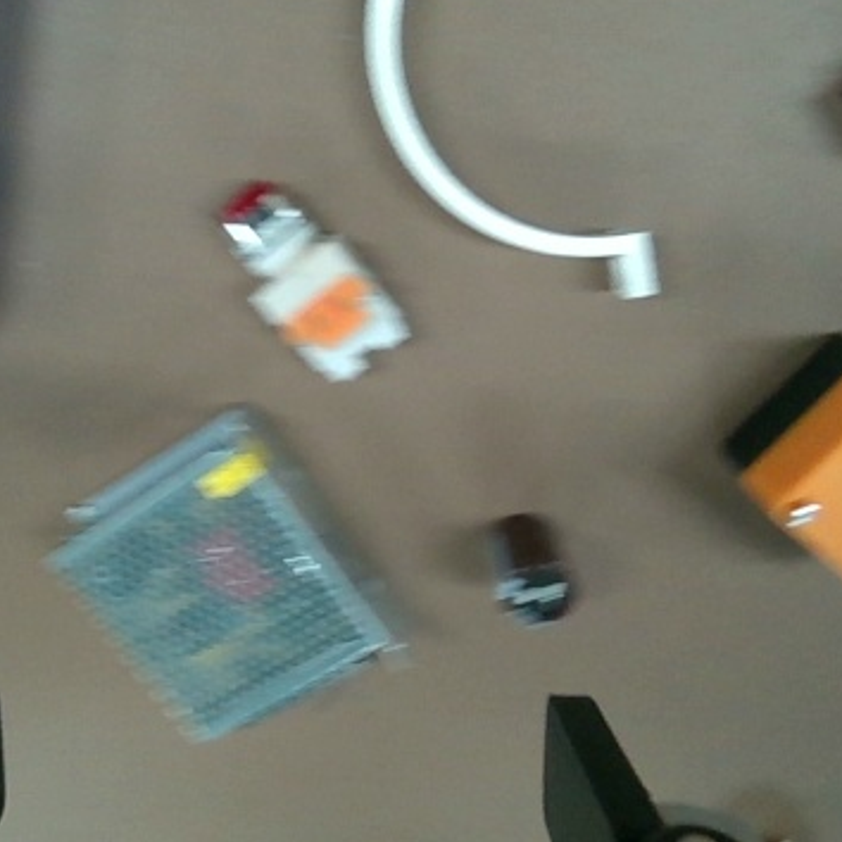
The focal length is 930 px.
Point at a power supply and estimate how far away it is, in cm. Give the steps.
Location: (227, 574)
Edges: (137, 472), (299, 698)
Size in the image = sqrt((299 - 137)**2 + (698 - 472)**2) = 278 px
True size ~ 12.0 cm
Depth = focal length * true size / size in the image = 930 * 12.0 / 278 = 40.1 cm
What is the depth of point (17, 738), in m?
0.462
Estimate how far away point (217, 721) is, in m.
0.405
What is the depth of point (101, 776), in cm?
46.5
